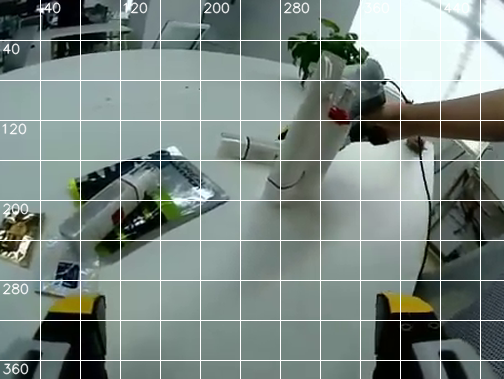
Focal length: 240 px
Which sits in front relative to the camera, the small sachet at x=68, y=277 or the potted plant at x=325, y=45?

The small sachet is nearer the lens.

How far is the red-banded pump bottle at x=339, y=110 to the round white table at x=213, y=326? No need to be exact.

Just about 25 centimeters.

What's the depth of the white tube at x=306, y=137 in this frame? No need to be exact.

Around 23 centimeters.

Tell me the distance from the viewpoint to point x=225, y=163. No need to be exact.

That's 33 centimeters.

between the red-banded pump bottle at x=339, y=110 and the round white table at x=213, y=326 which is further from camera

The red-banded pump bottle is further away.

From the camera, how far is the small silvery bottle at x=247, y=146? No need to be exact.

34 centimeters from the camera.

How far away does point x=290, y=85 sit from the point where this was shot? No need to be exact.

87 centimeters.

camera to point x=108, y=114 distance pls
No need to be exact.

Its depth is about 34 centimeters.

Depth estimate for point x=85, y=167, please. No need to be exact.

I'd estimate 24 centimeters.

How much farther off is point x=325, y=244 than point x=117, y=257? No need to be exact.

Estimated 9 centimeters.

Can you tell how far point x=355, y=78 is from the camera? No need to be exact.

I'd say 28 centimeters.

